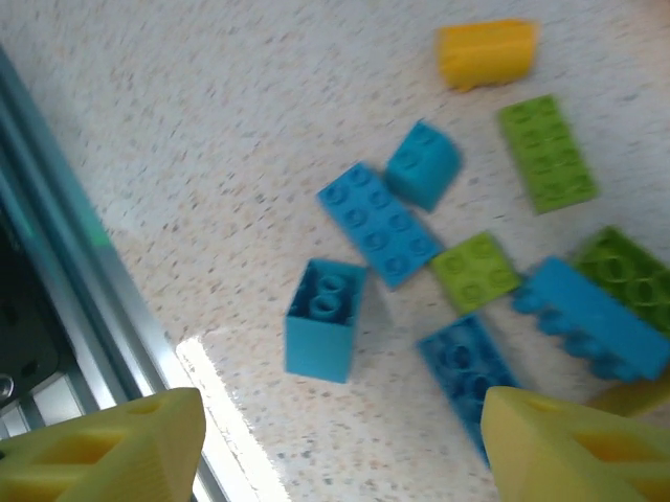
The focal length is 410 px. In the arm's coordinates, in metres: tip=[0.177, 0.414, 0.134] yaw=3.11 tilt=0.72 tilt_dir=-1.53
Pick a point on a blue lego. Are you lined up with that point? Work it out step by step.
Blue lego: at (321, 316)
Spot straight below the gripper: (358, 382)
Error right in the picture ≈ -0.015 m
Error up in the picture ≈ 0.031 m
Picture right, in the arm's axes = (cos(yaw), sin(yaw)) = (cos(3.11), sin(3.11)) = (-1.000, 0.032)
Picture up, in the arm's axes = (-sin(yaw), cos(yaw)) = (-0.032, -1.000)
Move = error right × picture right + error up × picture up = -0.015 × (-1.000, 0.032) + 0.031 × (-0.032, -1.000) = (0.014, -0.031) m
Goal = tip + move = (0.177, 0.414) + (0.014, -0.031) = (0.191, 0.383) m
Distance to move = √(0.014² + (-0.031)²) = 0.034 m
Lined up (within 0.02 m)? 0.034 ≥ 0.02, so no
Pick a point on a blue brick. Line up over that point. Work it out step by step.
Blue brick: at (462, 356)
Spot straight below the gripper: (358, 382)
Error right in the picture ≈ 0.050 m
Error up in the picture ≈ 0.012 m
Picture right, in the arm's axes = (cos(yaw), sin(yaw)) = (cos(3.11), sin(3.11)) = (-1.000, 0.032)
Picture up, in the arm's axes = (-sin(yaw), cos(yaw)) = (-0.032, -1.000)
Move = error right × picture right + error up × picture up = 0.050 × (-1.000, 0.032) + 0.012 × (-0.032, -1.000) = (-0.050, -0.010) m
Goal = tip + move = (0.177, 0.414) + (-0.050, -0.010) = (0.127, 0.404) m
Distance to move = √((-0.050)² + (-0.010)²) = 0.051 m
Lined up already (within 0.02 m)? 0.051 ≥ 0.02, so no
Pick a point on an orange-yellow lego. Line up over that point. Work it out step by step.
Orange-yellow lego: at (483, 52)
Spot straight below the gripper: (358, 382)
Error right in the picture ≈ 0.072 m
Error up in the picture ≈ 0.167 m
Picture right, in the arm's axes = (cos(yaw), sin(yaw)) = (cos(3.11), sin(3.11)) = (-1.000, 0.032)
Picture up, in the arm's axes = (-sin(yaw), cos(yaw)) = (-0.032, -1.000)
Move = error right × picture right + error up × picture up = 0.072 × (-1.000, 0.032) + 0.167 × (-0.032, -1.000) = (-0.077, -0.165) m
Goal = tip + move = (0.177, 0.414) + (-0.077, -0.165) = (0.100, 0.249) m
Distance to move = √((-0.077)² + (-0.165)²) = 0.182 m
Lined up already (within 0.02 m)? 0.182 ≥ 0.02, so no
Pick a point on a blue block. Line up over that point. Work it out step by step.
Blue block: at (375, 222)
Spot straight below the gripper: (358, 382)
Error right in the picture ≈ 0.011 m
Error up in the picture ≈ 0.079 m
Picture right, in the arm's axes = (cos(yaw), sin(yaw)) = (cos(3.11), sin(3.11)) = (-1.000, 0.032)
Picture up, in the arm's axes = (-sin(yaw), cos(yaw)) = (-0.032, -1.000)
Move = error right × picture right + error up × picture up = 0.011 × (-1.000, 0.032) + 0.079 × (-0.032, -1.000) = (-0.014, -0.079) m
Goal = tip + move = (0.177, 0.414) + (-0.014, -0.079) = (0.163, 0.335) m
Distance to move = √((-0.014)² + (-0.079)²) = 0.080 m
Lined up already (within 0.02 m)? 0.080 ≥ 0.02, so no
